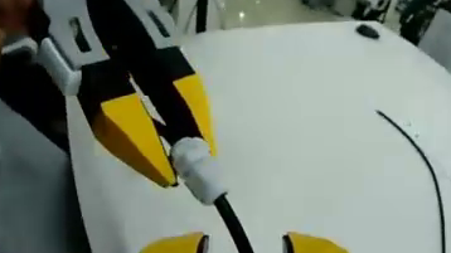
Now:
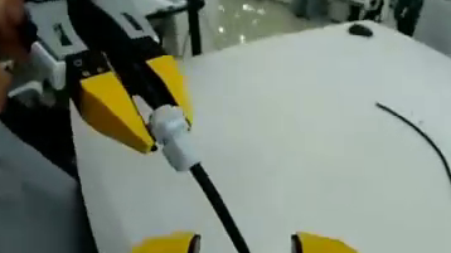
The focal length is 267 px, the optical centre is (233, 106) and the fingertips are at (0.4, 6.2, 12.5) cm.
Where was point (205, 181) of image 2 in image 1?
[225, 206]
